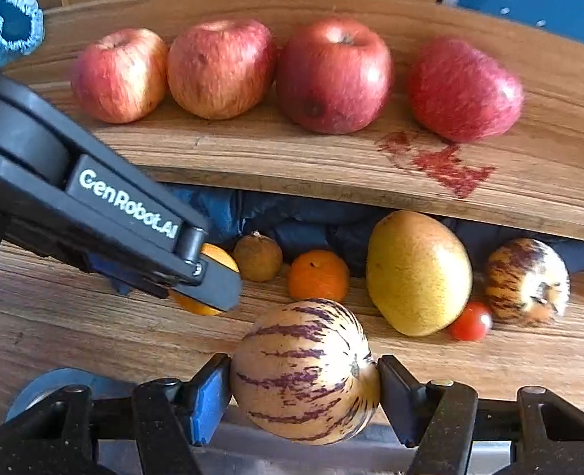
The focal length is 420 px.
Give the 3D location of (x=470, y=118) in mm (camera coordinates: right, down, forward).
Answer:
(96, -66, 209)

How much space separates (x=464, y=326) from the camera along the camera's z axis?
21.1cm

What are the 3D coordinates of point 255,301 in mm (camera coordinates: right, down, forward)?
(-21, 37, 241)

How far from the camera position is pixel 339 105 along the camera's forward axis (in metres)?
0.21

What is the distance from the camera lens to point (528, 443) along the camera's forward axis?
2.49 inches

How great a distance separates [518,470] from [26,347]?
25.8 centimetres

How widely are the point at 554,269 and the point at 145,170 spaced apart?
0.23 m

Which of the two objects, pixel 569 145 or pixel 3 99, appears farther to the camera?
pixel 569 145

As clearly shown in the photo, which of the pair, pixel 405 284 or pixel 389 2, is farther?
pixel 389 2

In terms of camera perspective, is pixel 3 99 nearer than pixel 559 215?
Yes

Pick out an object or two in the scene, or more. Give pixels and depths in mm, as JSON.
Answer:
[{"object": "mango", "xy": [419, 272], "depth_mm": 188}, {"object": "raised wooden shelf", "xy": [554, 168], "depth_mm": 224}, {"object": "wooden table", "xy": [75, 326], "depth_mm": 227}, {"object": "cherry tomato", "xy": [471, 321], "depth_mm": 210}, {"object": "red stain", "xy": [442, 162], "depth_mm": 224}, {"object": "tangerine", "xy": [319, 276], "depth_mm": 224}]

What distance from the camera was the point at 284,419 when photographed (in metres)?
0.12

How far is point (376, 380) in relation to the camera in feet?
0.41

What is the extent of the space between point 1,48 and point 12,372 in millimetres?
229

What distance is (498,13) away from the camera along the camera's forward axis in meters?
0.22

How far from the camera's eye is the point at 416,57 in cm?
22.3

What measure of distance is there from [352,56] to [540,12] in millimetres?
142

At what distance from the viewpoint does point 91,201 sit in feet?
0.27
